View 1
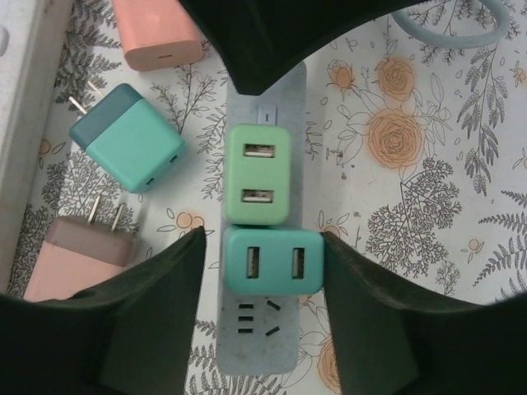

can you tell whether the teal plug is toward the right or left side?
left
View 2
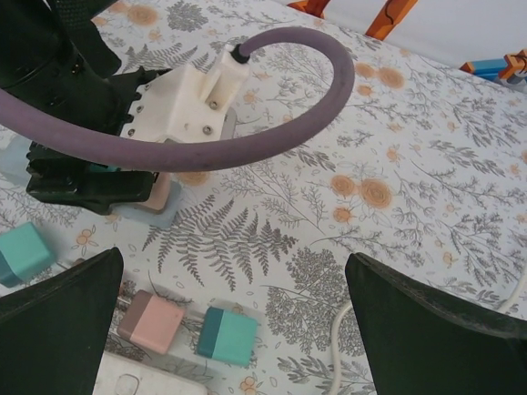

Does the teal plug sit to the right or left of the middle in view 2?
left
